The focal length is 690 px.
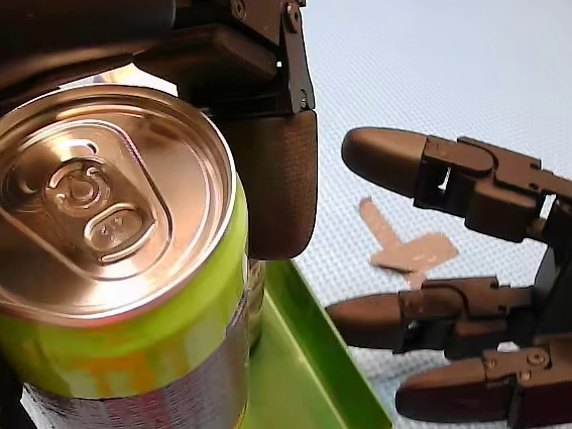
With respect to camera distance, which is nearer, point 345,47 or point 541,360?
point 541,360

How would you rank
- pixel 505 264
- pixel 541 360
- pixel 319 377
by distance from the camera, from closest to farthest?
pixel 541 360 → pixel 319 377 → pixel 505 264

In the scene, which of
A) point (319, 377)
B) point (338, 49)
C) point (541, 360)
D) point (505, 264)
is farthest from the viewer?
point (338, 49)

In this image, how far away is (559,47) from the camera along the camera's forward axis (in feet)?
1.750

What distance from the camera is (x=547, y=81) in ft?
1.616

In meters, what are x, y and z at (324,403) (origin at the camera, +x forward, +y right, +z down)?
(0.276, 0.017, 0.079)

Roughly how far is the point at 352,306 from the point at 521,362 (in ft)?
0.264

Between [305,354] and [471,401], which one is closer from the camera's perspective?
[471,401]

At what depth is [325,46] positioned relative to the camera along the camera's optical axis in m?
0.483

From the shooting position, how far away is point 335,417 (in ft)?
0.893

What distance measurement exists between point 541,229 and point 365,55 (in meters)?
0.318

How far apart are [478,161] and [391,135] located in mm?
27

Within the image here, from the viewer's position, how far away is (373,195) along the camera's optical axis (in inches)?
15.13

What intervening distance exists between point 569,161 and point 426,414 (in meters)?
0.303

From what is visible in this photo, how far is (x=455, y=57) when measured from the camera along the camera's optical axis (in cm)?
49.6

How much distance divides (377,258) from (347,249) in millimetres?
17

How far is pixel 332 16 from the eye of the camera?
0.514 m

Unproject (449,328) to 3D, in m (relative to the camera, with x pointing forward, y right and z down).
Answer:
(0.232, 0.058, 0.040)

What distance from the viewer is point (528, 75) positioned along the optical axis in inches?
19.46

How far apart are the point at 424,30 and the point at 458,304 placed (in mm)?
340

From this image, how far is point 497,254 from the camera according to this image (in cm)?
36.0

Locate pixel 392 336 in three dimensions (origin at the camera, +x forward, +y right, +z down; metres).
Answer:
(0.237, 0.039, 0.043)

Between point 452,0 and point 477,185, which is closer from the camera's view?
point 477,185
